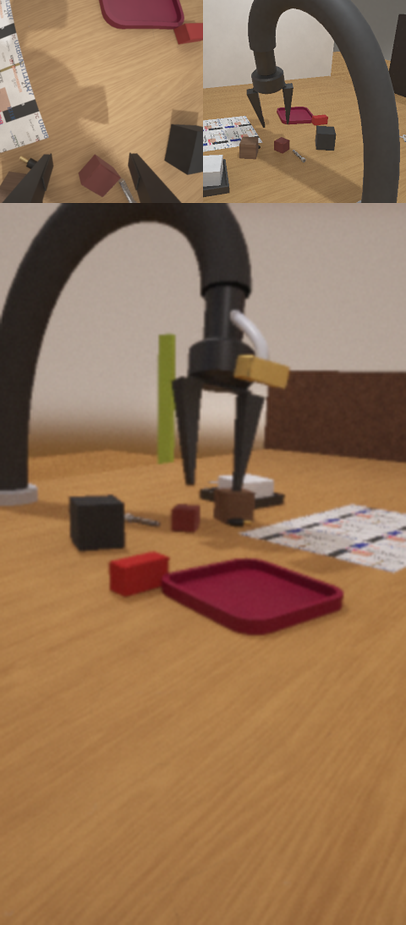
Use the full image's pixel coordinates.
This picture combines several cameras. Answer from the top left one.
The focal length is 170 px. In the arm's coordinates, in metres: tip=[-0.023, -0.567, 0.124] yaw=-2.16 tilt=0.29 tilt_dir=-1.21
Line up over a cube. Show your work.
Cube: at (98, 176)
Where the gripper would land: (81, 140)
Offset right in the picture ≈ 0.013 m
Offset up in the picture ≈ -0.031 m
Picture right, in the arm's axes = (cos(yaw), sin(yaw)) = (cos(-2.16), sin(-2.16)) = (-0.556, -0.831)
Picture up, in the arm's axes = (-sin(yaw), cos(yaw)) = (0.831, -0.556)
Move = offset right * picture right + offset up * picture up = 0.013 * (-0.556, -0.831) + (-0.031) * (0.831, -0.556) = (-0.033, 0.006) m
Target = tip + move = (-0.023, -0.567) + (-0.033, 0.006) = (-0.056, -0.561) m
Distance to move = sqrt((-0.033)^2 + 0.006^2) = 0.034 m
Lined up already (within 0.02 m)? 0.034 >= 0.02, so no
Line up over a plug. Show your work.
Plug: at (29, 163)
Where the gripper would land: (81, 140)
Offset right in the picture ≈ -0.060 m
Offset up in the picture ≈ -0.022 m
Picture right, in the arm's axes = (cos(yaw), sin(yaw)) = (cos(-2.16), sin(-2.16)) = (-0.556, -0.831)
Picture up, in the arm's axes = (-sin(yaw), cos(yaw)) = (0.831, -0.556)
Move = offset right * picture right + offset up * picture up = -0.060 * (-0.556, -0.831) + (-0.022) * (0.831, -0.556) = (0.015, 0.062) m
Target = tip + move = (-0.023, -0.567) + (0.015, 0.062) = (-0.008, -0.505) m
Distance to move = sqrt(0.015^2 + 0.062^2) = 0.064 m
Lined up already (within 0.02 m)? 0.064 >= 0.02, so no
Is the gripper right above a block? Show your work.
Block: at (192, 32)
Where the gripper would land: (81, 140)
Offset right in the picture ≈ 0.143 m
Offset up in the picture ≈ 0.132 m
Picture right, in the arm's axes = (cos(yaw), sin(yaw)) = (cos(-2.16), sin(-2.16)) = (-0.556, -0.831)
Picture up, in the arm's axes = (-sin(yaw), cos(yaw)) = (0.831, -0.556)
Move = offset right * picture right + offset up * picture up = 0.143 * (-0.556, -0.831) + 0.132 * (0.831, -0.556) = (0.030, -0.192) m
Target = tip + move = (-0.023, -0.567) + (0.030, -0.192) = (0.007, -0.759) m
Distance to move = sqrt(0.030^2 + (-0.192)^2) = 0.194 m
Lined up (within 0.02 m)? 0.194 >= 0.02, so no
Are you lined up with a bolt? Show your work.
Bolt: at (126, 191)
Where the gripper would land: (81, 140)
Offset right in the picture ≈ 0.055 m
Offset up in the picture ≈ -0.073 m
Picture right, in the arm's axes = (cos(yaw), sin(yaw)) = (cos(-2.16), sin(-2.16)) = (-0.556, -0.831)
Picture up, in the arm's axes = (-sin(yaw), cos(yaw)) = (0.831, -0.556)
Move = offset right * picture right + offset up * picture up = 0.055 * (-0.556, -0.831) + (-0.073) * (0.831, -0.556) = (-0.091, -0.005) m
Target = tip + move = (-0.023, -0.567) + (-0.091, -0.005) = (-0.114, -0.572) m
Distance to move = sqrt((-0.091)^2 + (-0.005)^2) = 0.091 m
Lined up (within 0.02 m)? 0.091 >= 0.02, so no
